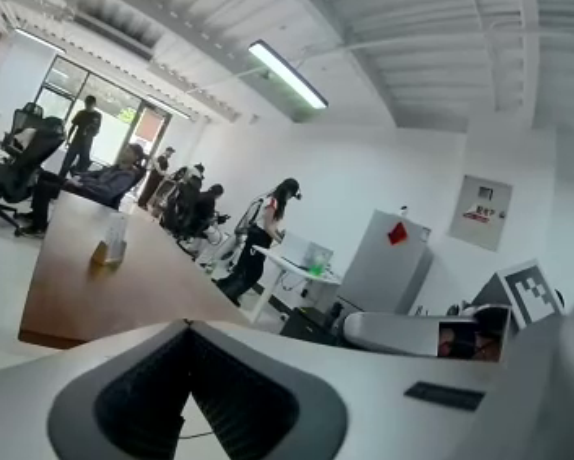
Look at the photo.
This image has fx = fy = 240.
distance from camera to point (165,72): 382.2 cm
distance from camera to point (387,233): 241.9 cm
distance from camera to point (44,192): 141.7 cm
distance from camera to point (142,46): 279.6 cm
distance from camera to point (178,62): 353.2 cm
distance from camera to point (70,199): 83.8 cm
